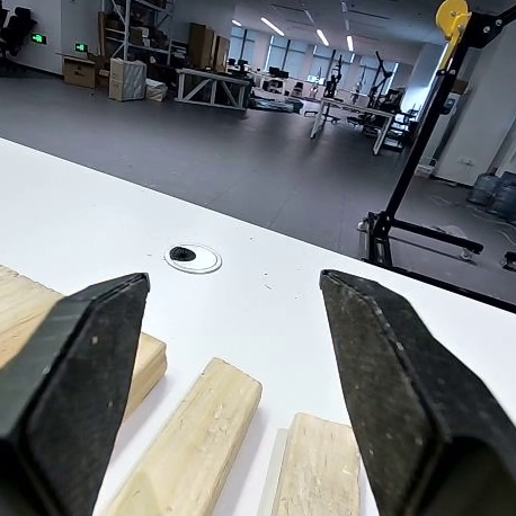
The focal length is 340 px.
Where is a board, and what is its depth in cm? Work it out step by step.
Position in the image: (177, 479)
Edges: (160, 433), (226, 479)
Size in pixels = sqrt((226 - 160)^2 + (479 - 433)^2) = 80 px
True size: about 3.6 cm
Depth = focal length * true size / size in pixels = 340 * 3.6 / 80 = 15.3 cm
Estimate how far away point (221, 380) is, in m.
0.198
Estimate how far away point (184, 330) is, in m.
0.261
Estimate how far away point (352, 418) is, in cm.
8.0
